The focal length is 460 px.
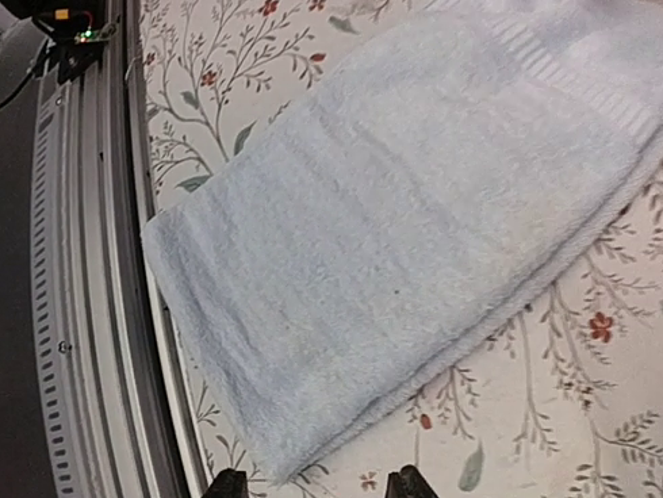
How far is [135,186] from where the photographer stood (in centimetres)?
34.6

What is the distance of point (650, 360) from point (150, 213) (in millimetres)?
336

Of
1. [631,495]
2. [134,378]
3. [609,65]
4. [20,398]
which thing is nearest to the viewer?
[631,495]

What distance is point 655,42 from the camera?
21.2cm

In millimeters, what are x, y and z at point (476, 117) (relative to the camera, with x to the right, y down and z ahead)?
(82, -74, 245)

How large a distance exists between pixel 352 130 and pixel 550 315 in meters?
0.16

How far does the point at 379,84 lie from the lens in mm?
276

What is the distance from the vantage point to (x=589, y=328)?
0.20 meters

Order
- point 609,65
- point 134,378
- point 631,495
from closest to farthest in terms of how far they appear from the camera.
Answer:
1. point 631,495
2. point 609,65
3. point 134,378

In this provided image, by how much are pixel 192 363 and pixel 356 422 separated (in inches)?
4.59

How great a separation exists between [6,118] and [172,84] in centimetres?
33.5

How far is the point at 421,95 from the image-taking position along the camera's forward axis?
263 millimetres

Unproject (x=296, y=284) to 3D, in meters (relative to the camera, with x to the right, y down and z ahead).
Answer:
(-0.019, 0.020, 0.259)

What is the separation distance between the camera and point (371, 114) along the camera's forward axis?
0.27m

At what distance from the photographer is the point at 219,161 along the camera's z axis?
31.4 cm

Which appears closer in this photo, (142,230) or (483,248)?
(483,248)

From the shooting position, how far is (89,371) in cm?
31.8

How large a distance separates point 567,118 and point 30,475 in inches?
19.63

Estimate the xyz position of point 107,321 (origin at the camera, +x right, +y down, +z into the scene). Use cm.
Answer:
(-17.1, 5.6, 32.3)

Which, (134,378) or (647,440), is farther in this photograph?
(134,378)

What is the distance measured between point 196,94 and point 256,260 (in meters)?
0.16

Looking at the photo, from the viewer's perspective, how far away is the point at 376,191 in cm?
25.5
